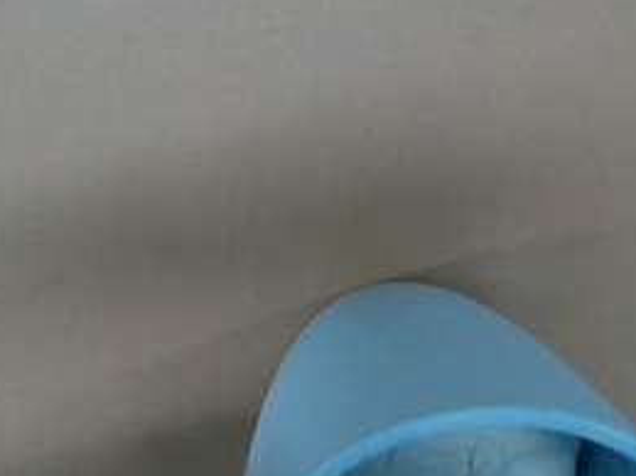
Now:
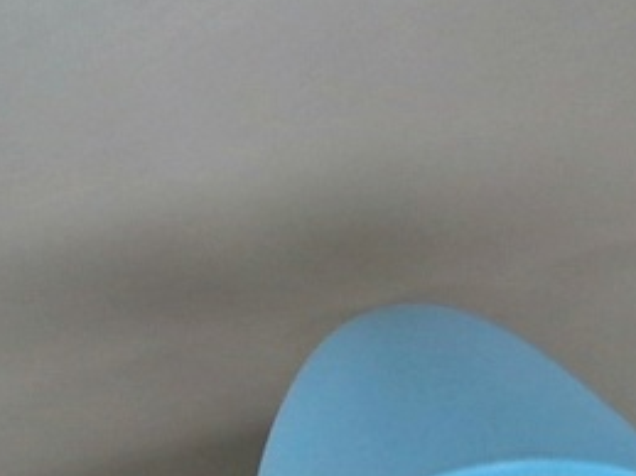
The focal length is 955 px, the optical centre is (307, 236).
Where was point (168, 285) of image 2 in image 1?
[243, 15]
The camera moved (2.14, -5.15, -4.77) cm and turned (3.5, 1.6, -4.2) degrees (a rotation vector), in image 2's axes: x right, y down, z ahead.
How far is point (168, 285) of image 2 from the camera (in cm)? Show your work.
Match in image 1: (243, 15)
Lens distortion: small
Corrected for the turn = (243, 15) rotated by (-3.5, -1.6, 4.2) degrees = (231, 70)
Parallax in y = 70 - 285 = -215 px
Pixels from centre = 70 - 236 = -166 px
Depth = (focal length * move down - pixels from centre * move ahead) / parallax = (955 * (-5.15) - (-166) * (-4.77)) / (-215) = (-4918.25 - 791.82) / (-215) = -5710.07 / (-215) = 26.6 cm
